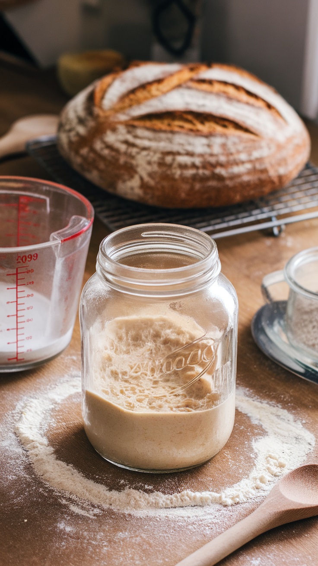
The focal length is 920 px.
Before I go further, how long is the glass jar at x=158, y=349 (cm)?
15.8
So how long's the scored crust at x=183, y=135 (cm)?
24.0
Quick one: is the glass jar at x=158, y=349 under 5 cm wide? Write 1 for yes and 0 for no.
0
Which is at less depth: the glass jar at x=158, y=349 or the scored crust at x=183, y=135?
glass jar
